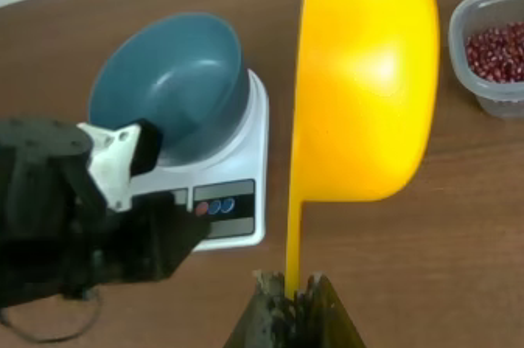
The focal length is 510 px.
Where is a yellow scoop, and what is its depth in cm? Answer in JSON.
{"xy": [366, 69], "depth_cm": 9.4}
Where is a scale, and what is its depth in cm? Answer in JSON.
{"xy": [215, 185], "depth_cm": 50.7}
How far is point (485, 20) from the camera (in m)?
0.473
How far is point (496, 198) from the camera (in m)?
0.433
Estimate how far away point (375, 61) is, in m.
0.094
